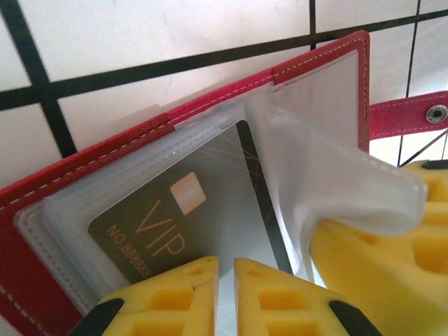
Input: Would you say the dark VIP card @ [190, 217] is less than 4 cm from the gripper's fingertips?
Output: yes
